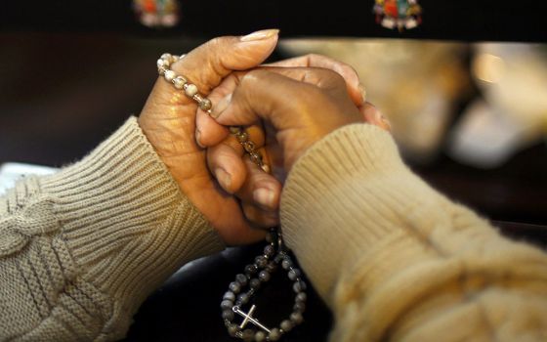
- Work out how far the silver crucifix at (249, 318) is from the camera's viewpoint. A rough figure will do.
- About 21 in.
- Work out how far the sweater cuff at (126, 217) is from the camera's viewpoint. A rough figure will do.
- About 21 in.
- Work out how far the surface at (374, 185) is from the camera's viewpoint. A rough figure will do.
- About 18 in.
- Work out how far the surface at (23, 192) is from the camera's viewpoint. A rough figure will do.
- About 22 in.
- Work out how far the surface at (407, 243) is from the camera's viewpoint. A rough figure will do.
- About 17 in.
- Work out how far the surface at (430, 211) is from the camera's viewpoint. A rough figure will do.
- About 17 in.
